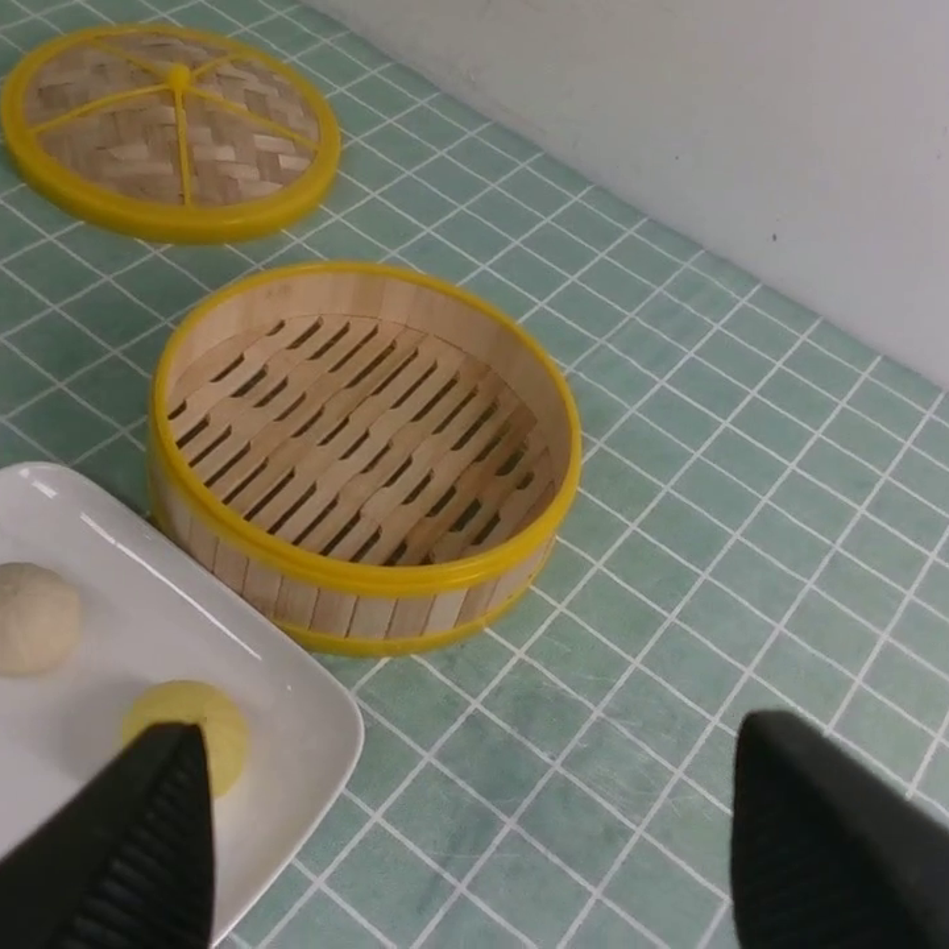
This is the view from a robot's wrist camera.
Which horizontal direction does the yellow bun at <182, 700> take toward the basket at <364, 413> in this image, right or left?
=> right
Is the basket at <364, 413> narrow enough to fit between fingers with a 20 in opening?
=> yep
would the lid at <170, 133> travel farther from the camera or closer to it on its way to the yellow bun at <182, 700>?
=> closer
Look at the lid at <170, 133>: is the basket at <364, 413> to its left or its right in the photo?
=> right
